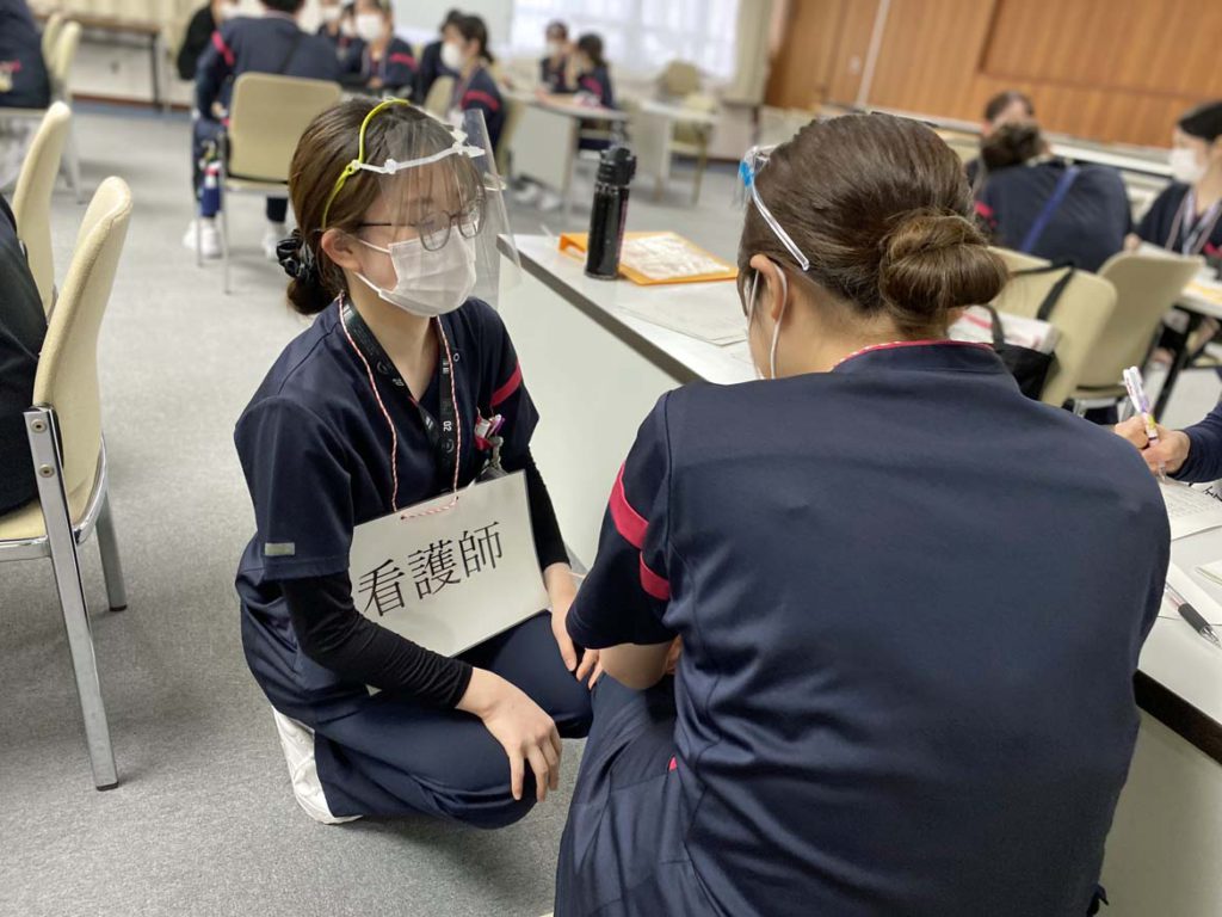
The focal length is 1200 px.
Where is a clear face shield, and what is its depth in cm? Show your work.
Location: (430, 211)
Opposite edges: (396, 99), (457, 307)
Apparent size = √((457 - 396)² + (307 - 99)²) = 217 px
Real size ≈ 23.5 cm
Depth = focal length × real size / apparent size = 1200 × 23.5 / 217 = 130.0 cm
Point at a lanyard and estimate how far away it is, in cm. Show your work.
Location: (448, 407)
Opposite edges: (345, 300), (457, 488)
Apparent size = √((457 - 345)² + (488 - 300)²) = 219 px
Real size ≈ 25.5 cm
Depth = focal length × real size / apparent size = 1200 × 25.5 / 219 = 139.7 cm
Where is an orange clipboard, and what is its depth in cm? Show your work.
Location: (652, 270)
Opposite edges: (560, 242), (736, 272)
Apparent size = √((736 - 560)² + (272 - 242)²) = 179 px
Real size ≈ 31.9 cm
Depth = focal length × real size / apparent size = 1200 × 31.9 / 179 = 213.9 cm
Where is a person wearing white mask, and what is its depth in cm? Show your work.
Location: (382, 460)
Opposite edges: (376, 103), (415, 812)
Apparent size = √((415 - 376)² + (812 - 103)²) = 710 px
Real size ≈ 78.7 cm
Depth = focal length × real size / apparent size = 1200 × 78.7 / 710 = 133.0 cm
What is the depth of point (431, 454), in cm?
139.6
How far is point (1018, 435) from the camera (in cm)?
89.3
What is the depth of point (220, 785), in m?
1.491
